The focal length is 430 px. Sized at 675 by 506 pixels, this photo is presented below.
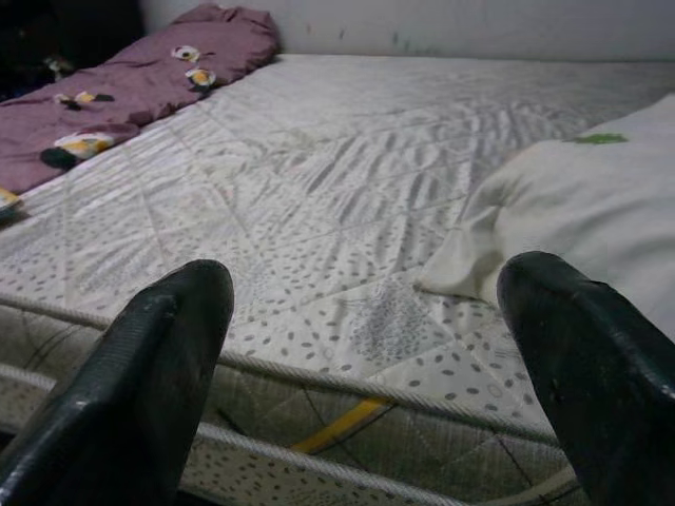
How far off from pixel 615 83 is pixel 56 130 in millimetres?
1226

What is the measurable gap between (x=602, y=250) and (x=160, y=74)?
1.159m

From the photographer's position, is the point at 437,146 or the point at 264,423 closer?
the point at 264,423

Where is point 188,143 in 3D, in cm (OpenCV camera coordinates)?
(-27.3, -19.6, 77.5)

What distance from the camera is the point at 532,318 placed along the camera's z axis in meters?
0.087

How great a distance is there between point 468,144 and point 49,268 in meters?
0.625

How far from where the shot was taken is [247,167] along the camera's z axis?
2.217 feet

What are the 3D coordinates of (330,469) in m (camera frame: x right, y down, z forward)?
(-0.007, 0.169, 0.335)

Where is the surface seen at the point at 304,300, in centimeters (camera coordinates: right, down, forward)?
(-3.3, 4.5, 40.2)

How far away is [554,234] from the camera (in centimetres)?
32.8

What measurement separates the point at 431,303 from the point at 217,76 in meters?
0.980

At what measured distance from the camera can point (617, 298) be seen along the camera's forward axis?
72 mm

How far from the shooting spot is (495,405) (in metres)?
0.304

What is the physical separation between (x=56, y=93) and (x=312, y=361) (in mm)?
1088

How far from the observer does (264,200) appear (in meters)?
0.578

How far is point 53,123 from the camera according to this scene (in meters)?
0.837

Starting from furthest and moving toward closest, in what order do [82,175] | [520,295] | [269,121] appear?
1. [269,121]
2. [82,175]
3. [520,295]

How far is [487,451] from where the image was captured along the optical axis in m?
0.295

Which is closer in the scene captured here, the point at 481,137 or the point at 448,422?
the point at 448,422

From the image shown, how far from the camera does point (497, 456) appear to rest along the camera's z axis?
11.54 inches

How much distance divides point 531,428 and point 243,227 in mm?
368

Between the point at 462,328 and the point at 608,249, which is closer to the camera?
the point at 608,249

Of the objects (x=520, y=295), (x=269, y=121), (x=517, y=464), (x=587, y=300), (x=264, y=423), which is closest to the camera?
(x=587, y=300)
